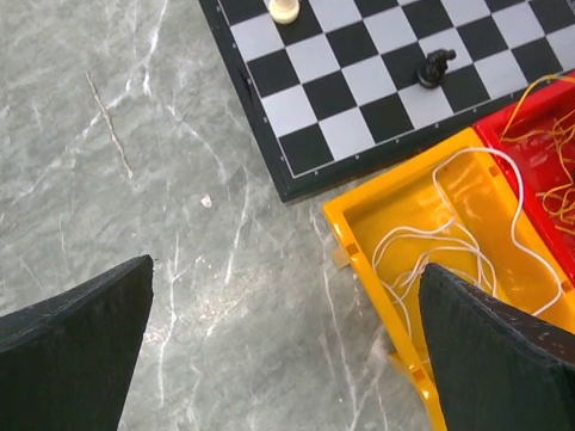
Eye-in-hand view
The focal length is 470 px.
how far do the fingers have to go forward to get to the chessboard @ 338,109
9.0 inches

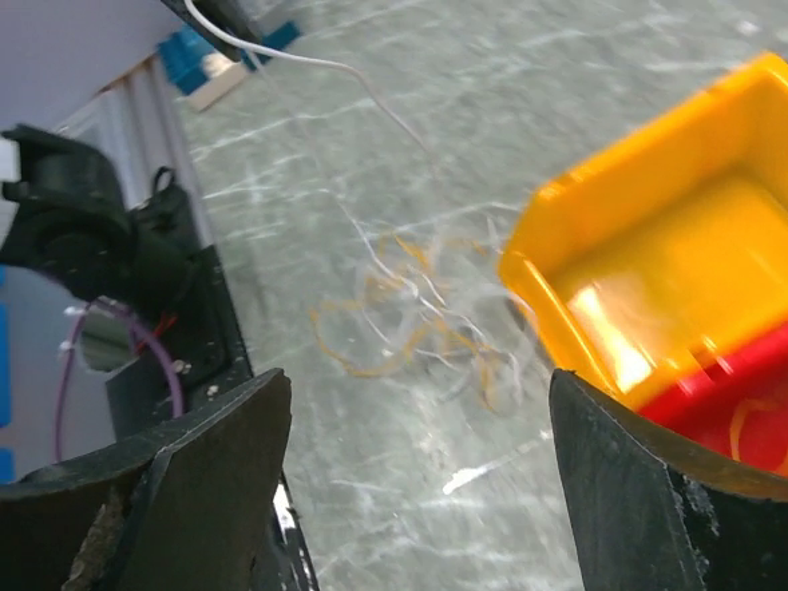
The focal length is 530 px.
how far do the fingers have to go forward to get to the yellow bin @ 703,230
6.7 inches

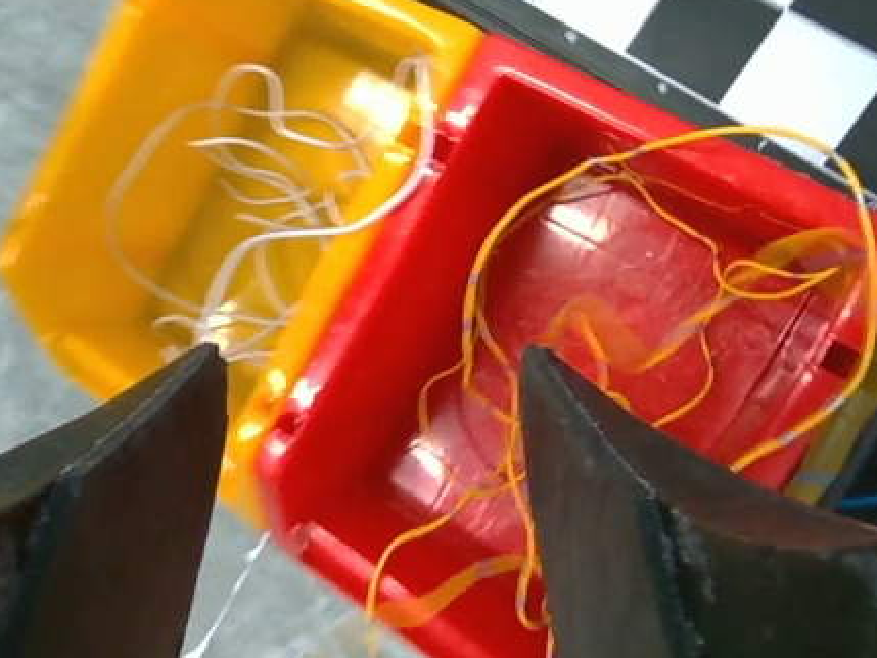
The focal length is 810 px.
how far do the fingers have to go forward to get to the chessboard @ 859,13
5.1 inches

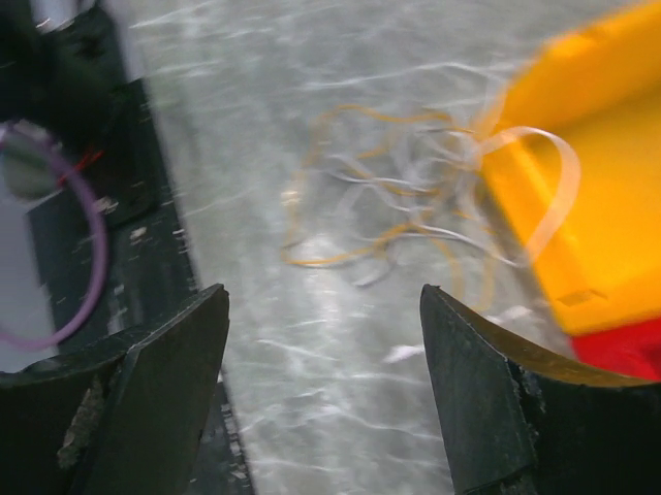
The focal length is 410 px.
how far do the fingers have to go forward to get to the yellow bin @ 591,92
4.7 inches

